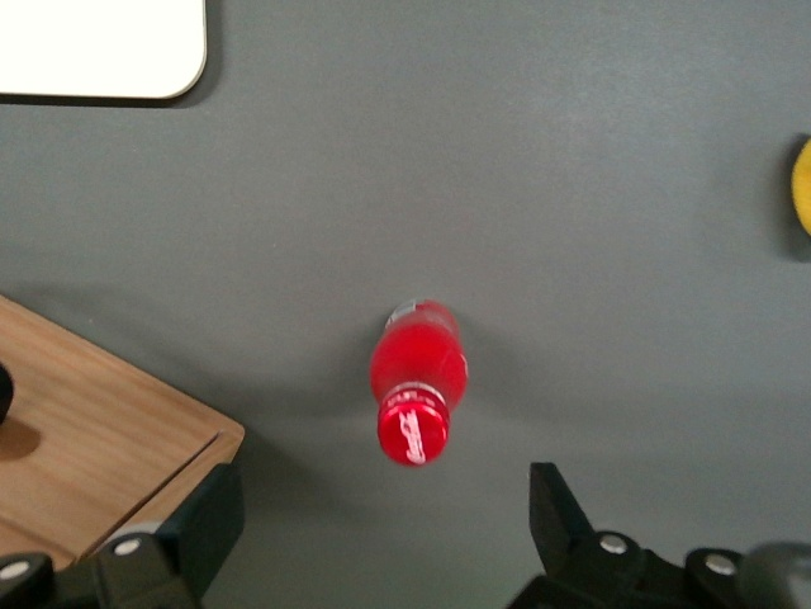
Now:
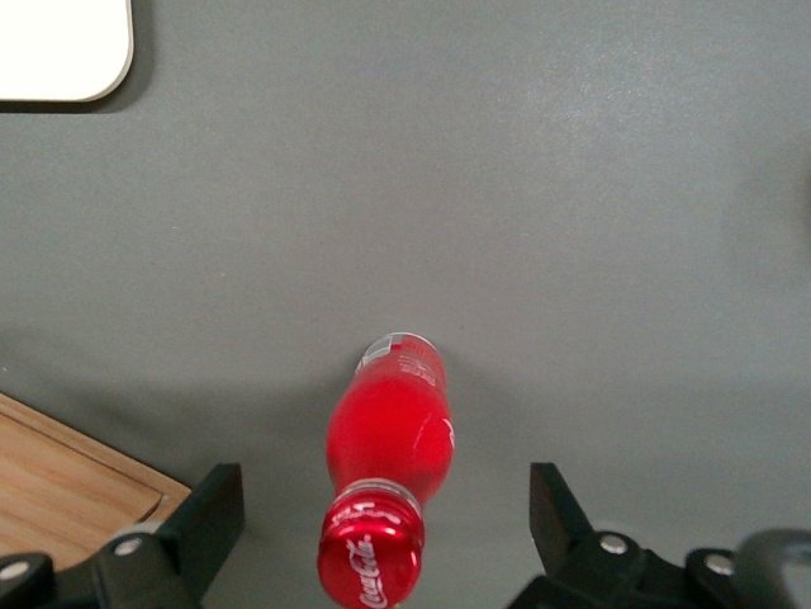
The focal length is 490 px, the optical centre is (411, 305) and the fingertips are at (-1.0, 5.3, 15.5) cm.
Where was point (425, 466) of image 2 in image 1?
[448, 383]
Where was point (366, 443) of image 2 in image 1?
[406, 362]
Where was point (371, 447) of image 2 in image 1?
[410, 364]
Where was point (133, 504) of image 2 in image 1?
[200, 431]
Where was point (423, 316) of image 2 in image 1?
[441, 284]
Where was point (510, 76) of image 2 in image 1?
[519, 84]
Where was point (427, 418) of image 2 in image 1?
[448, 351]
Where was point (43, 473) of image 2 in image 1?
[131, 402]
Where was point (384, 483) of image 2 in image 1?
[421, 384]
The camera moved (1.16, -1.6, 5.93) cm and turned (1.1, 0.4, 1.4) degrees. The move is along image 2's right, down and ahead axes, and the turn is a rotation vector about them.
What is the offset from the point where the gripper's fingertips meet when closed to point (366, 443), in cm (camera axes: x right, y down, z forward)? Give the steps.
In image 1: (406, 362)
Lens distortion: small
Corrected for the turn = (406, 362) rotated by (-1.1, -0.4, -1.4) degrees = (404, 372)
Disparity in y = 372 - 443 = -71 px
Pixels from centre = 372 - 305 = 67 px
Depth = (focal length · move down - pixels from centre · move ahead) / disparity = (490 · (-1.6) - 67 · 5.93) / (-71) = (-784 - 397.31) / (-71) = -1181.31 / (-71) = 16.6 cm
Right of the camera = (x - centre x) · depth / focal length = (366 - 411) · 16.6 / 490 = -1.5 cm
Down from the camera = (y - centre y) · depth / focal length = (443 - 305) · 16.6 / 490 = 4.7 cm
Offset = (right, down, depth) - fingertips = (-1.5, 4.7, 16.6) - (-1.0, 5.3, 15.5) = (-0.5, -0.6, 1.1) cm
Between the fingers? maybe
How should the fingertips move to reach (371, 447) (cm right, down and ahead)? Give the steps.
In image 1: (410, 364)
Lens distortion: small
Corrected for the turn = (410, 364) rotated by (-1.1, -0.4, -1.4) degrees = (408, 374)
Disparity in y = 374 - 447 = -73 px
Pixels from centre = 374 - 305 = 69 px
Depth = (focal length · move down - pixels from centre · move ahead) / disparity = (490 · (-1.6) - 69 · 5.93) / (-73) = (-784 - 409.17) / (-73) = -1193.17 / (-73) = 16.3 cm
Right of the camera = (x - centre x) · depth / focal length = (371 - 411) · 16.3 / 490 = -1.3 cm
Down from the camera = (y - centre y) · depth / focal length = (447 - 305) · 16.3 / 490 = 4.7 cm
Offset = (right, down, depth) - fingertips = (-1.3, 4.7, 16.3) - (-1.0, 5.3, 15.5) = (-0.3, -0.6, 0.8) cm
Between the fingers? maybe
